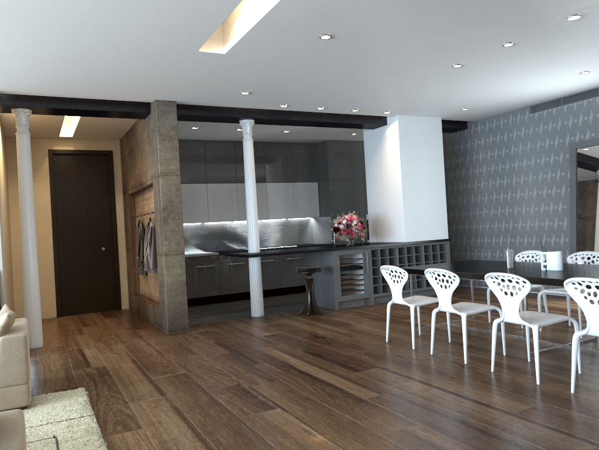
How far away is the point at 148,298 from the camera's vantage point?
316 inches

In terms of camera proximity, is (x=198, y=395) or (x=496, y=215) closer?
(x=198, y=395)

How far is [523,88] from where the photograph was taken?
712 centimetres

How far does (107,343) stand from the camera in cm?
633

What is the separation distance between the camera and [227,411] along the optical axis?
12.1ft

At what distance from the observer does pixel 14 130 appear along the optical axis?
26.1 ft

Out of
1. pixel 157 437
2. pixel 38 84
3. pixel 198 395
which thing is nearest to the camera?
pixel 157 437

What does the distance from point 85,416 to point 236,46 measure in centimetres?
338

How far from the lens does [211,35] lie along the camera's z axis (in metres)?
4.55

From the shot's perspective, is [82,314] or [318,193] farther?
[318,193]

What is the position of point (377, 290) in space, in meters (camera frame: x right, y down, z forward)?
(1.25, 1.04, 8.31)

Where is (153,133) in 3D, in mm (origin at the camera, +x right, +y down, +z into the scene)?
(-1907, -1196, 6777)

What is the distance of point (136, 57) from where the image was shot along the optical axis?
4994 mm

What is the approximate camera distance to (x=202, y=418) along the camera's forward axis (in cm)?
357

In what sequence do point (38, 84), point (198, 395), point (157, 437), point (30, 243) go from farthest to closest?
1. point (30, 243)
2. point (38, 84)
3. point (198, 395)
4. point (157, 437)

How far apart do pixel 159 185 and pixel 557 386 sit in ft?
16.2

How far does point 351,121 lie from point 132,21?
4.69 metres

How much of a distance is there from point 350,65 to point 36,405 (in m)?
4.36

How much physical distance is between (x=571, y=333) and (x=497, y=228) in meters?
3.73

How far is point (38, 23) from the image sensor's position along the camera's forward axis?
4.09 m

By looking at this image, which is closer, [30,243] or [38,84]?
[38,84]

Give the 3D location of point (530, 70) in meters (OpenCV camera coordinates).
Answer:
(2.77, -1.86, 6.22)

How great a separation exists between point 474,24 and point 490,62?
4.31 feet
